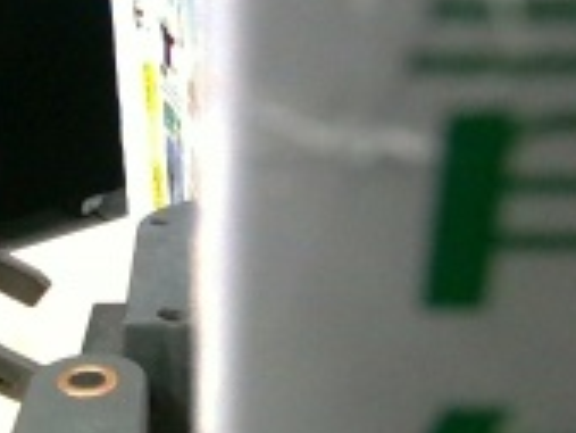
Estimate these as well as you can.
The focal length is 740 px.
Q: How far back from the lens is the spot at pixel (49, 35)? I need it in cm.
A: ~144.1 cm
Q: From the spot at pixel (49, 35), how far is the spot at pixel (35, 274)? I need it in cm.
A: ~111.5 cm
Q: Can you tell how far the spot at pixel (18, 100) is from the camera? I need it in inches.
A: ~57.1 in
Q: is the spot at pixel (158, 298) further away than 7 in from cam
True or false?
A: False
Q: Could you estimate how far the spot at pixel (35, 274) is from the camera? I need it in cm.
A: ~45.1 cm
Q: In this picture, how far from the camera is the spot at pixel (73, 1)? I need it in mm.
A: ~1448 mm
